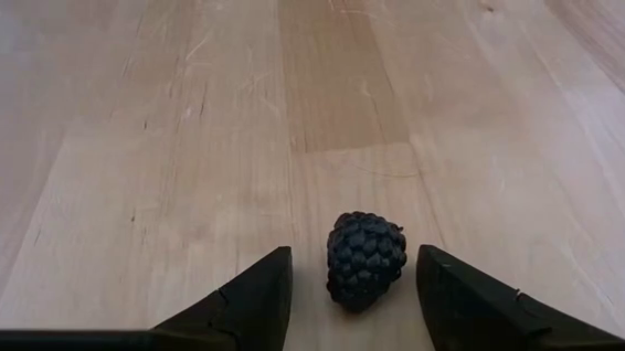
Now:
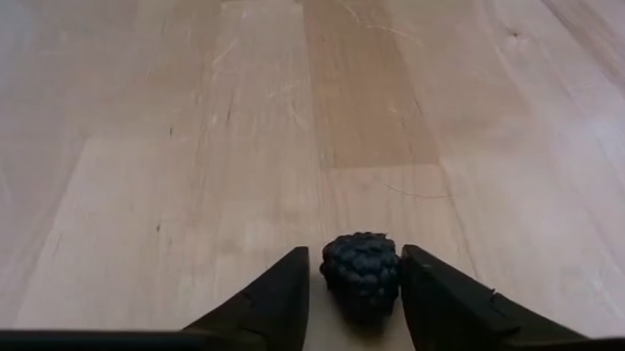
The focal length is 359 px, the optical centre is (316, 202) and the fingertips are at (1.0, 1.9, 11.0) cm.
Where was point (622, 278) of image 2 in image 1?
[592, 246]
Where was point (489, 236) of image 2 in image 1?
[459, 210]
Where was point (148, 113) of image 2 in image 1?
[123, 108]
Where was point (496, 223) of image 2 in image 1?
[466, 197]
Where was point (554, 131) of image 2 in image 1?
[528, 106]
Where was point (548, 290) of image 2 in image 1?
[515, 260]
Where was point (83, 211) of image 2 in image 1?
[60, 206]
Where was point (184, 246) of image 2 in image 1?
[158, 235]
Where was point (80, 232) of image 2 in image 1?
[57, 226]
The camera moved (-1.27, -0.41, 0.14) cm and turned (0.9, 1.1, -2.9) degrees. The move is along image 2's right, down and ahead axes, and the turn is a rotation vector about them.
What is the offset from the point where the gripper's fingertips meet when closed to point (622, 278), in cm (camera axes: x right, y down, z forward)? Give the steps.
In image 1: (592, 246)
Lens distortion: small
Without the rotation = (592, 246) rotated by (-0.9, -1.1, 2.9) degrees = (579, 265)
Disparity in x = 579 - 622 = -43 px
Pixels from centre = 579 - 316 = 263 px
Depth = (focal length · move right - pixels from centre · move ahead) / disparity = (359 · (-1.27) - 263 · 0.14) / (-43) = (-455.93 - 36.82) / (-43) = -492.75 / (-43) = 11.5 cm
Right of the camera = (x - centre x) · depth / focal length = (622 - 316) · 11.5 / 359 = 9.8 cm
Down from the camera = (y - centre y) · depth / focal length = (278 - 202) · 11.5 / 359 = 2.4 cm
Offset = (right, down, depth) - fingertips = (9.8, 2.4, 11.5) - (1.0, 1.9, 11.0) = (8.8, 0.5, 0.5) cm
Would closing now pinch that exact spot? no
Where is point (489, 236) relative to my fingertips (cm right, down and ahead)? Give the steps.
In image 1: (459, 210)
Lens distortion: small
Without the rotation = (459, 210) rotated by (-0.9, -1.1, 2.9) degrees = (450, 223)
Disparity in x = 450 - 489 = -39 px
Pixels from centre = 450 - 316 = 134 px
Depth = (focal length · move right - pixels from centre · move ahead) / disparity = (359 · (-1.27) - 134 · 0.14) / (-39) = (-455.93 - 18.76) / (-39) = -474.69 / (-39) = 12.2 cm
Right of the camera = (x - centre x) · depth / focal length = (489 - 316) · 12.2 / 359 = 5.9 cm
Down from the camera = (y - centre y) · depth / focal length = (236 - 202) · 12.2 / 359 = 1.2 cm
Offset = (right, down, depth) - fingertips = (5.9, 1.2, 12.2) - (1.0, 1.9, 11.0) = (4.9, -0.7, 1.2) cm
Would closing now pinch that exact spot? maybe
